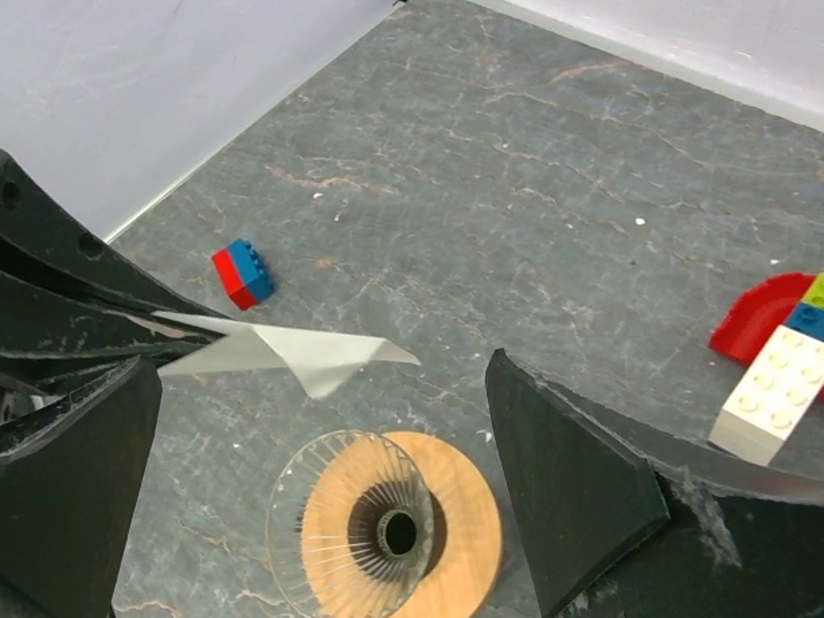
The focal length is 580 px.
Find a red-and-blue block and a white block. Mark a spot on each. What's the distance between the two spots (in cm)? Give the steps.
Red-and-blue block: pixel (237, 261), depth ≈ 59.8 cm
White block: pixel (795, 362), depth ≈ 32.2 cm
Gap in the image plane ≈ 36.3 cm
Depth gap = 59.8 - 32.2 = 27.6 cm
Straight-line distance = √(gap in the image plane² + depth gap²) = √(36.3² + 27.6²) = 45.6 cm
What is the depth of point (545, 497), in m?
0.110
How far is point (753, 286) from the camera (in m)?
0.425
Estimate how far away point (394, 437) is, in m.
0.369
